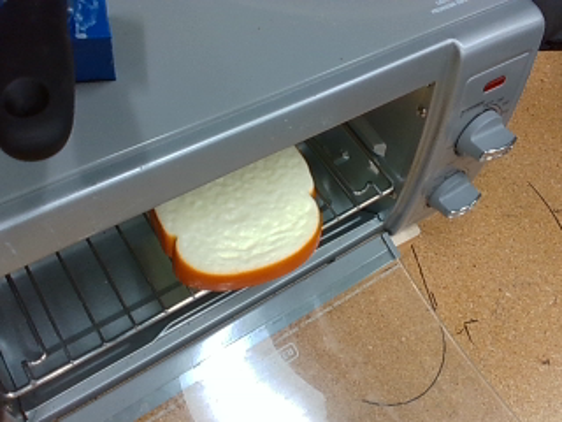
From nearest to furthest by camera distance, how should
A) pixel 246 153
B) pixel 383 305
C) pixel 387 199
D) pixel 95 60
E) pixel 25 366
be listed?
pixel 95 60 → pixel 246 153 → pixel 25 366 → pixel 387 199 → pixel 383 305

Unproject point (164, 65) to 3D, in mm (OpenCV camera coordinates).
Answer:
(-58, -66, 247)

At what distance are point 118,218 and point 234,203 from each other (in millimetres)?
103

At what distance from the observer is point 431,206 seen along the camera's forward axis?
1.360ft

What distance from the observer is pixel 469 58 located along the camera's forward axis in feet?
0.996

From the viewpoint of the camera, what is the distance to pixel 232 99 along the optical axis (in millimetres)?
245

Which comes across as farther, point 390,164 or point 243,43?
point 390,164

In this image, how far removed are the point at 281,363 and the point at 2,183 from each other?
236mm

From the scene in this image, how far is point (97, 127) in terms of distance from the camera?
226 millimetres

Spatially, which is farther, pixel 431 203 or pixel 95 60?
pixel 431 203

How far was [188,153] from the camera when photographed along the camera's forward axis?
23.2cm

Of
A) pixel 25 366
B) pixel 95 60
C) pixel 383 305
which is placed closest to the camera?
pixel 95 60

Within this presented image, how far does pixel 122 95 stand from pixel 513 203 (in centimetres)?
44.8

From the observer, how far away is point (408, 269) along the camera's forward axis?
49.8 cm

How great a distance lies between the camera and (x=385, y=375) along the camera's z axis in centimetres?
42.7

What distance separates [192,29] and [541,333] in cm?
40.8

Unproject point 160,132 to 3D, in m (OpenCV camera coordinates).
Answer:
(-0.055, -0.033, 0.230)

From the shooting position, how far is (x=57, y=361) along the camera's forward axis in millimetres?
292

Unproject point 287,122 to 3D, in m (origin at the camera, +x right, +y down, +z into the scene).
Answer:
(-0.001, -0.042, 0.256)

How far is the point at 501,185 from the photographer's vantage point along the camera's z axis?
57.0 centimetres

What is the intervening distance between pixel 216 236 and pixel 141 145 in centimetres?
9.8

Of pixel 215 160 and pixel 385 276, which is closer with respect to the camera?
pixel 215 160

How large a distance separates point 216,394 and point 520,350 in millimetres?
277
